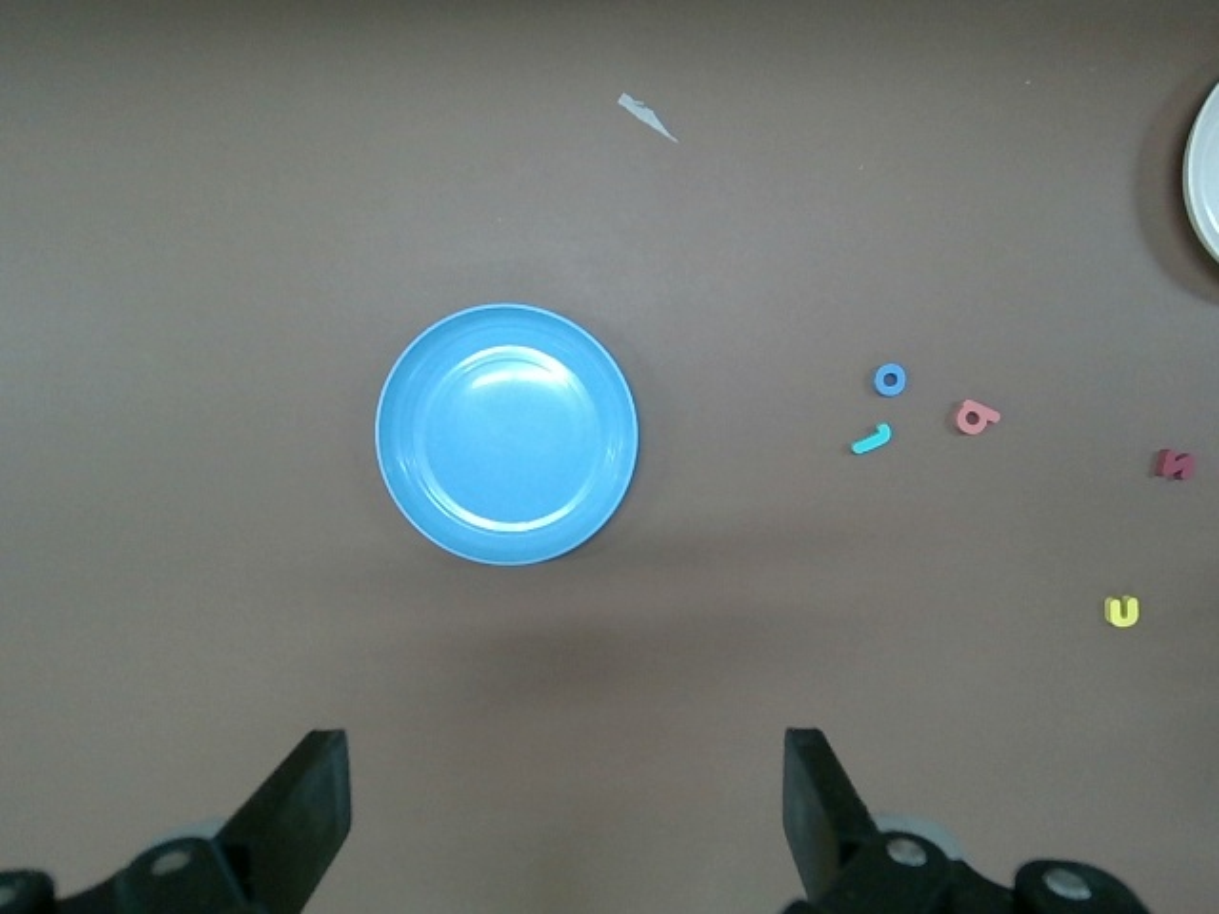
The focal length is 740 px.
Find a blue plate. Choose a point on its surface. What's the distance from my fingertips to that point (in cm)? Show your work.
Where the fingertips would meet: pixel (569, 744), depth ≈ 16.4 cm
Blue plate: pixel (507, 435), depth ≈ 57.7 cm
Ahead = object depth - fingertip depth = 57.7 - 16.4 = 41.3 cm
Right of the fingertips ≈ -7.4 cm
Down from the fingertips ≈ -8.6 cm
Straight-line distance = sqrt(ahead^2 + right^2 + down^2) = sqrt(41.3^2 + (-7.4)^2 + (-8.6)^2) = 42.8 cm
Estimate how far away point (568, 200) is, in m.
0.565
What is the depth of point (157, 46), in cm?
54.7
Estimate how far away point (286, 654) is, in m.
0.597
